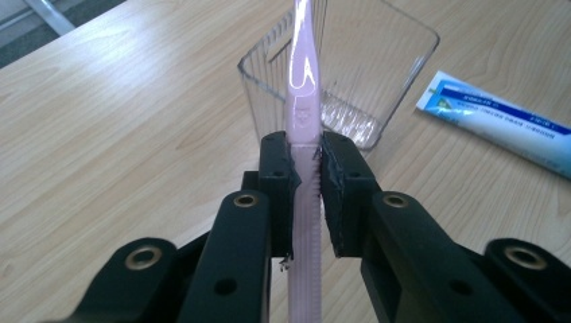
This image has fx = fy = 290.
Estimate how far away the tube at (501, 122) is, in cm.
26.3
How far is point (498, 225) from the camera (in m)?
0.248
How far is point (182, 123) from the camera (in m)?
0.284
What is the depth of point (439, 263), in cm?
5.7
